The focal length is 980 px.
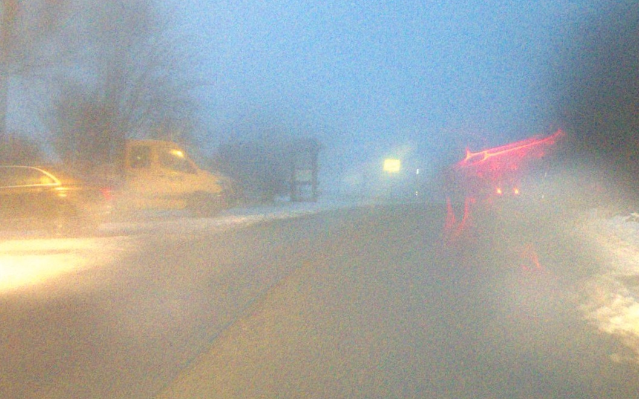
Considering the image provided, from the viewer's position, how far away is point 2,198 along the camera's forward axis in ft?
65.9

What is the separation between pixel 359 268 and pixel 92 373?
24.2ft

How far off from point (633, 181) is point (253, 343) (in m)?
24.0

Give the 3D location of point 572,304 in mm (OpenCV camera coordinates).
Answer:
(2868, 1144, 10944)

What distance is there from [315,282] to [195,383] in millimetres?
5860

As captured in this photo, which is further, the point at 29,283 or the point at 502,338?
the point at 29,283

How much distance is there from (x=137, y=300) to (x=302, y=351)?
10.5 ft

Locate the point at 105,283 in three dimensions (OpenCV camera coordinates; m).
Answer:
(-2.59, 0.97, 12.16)

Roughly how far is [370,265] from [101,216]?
285 inches

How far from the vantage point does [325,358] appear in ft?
25.5

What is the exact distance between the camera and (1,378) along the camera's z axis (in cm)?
714

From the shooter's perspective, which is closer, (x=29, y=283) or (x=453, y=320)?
(x=453, y=320)

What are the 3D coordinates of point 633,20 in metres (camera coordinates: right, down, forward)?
(4.90, -2.66, 14.83)

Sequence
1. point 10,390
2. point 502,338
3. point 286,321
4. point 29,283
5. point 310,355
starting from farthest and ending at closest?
1. point 29,283
2. point 286,321
3. point 502,338
4. point 310,355
5. point 10,390

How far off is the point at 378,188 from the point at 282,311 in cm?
5342

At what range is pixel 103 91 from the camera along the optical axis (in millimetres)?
33508

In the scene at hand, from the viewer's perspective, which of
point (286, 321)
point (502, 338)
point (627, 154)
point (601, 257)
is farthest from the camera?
point (627, 154)

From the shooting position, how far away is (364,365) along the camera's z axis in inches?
296

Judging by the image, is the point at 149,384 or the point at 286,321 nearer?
the point at 149,384

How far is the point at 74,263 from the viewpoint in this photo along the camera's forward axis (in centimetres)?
1394

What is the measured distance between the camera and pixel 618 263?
46.0 feet

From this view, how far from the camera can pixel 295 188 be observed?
45.5 metres

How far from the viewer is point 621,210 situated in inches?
996
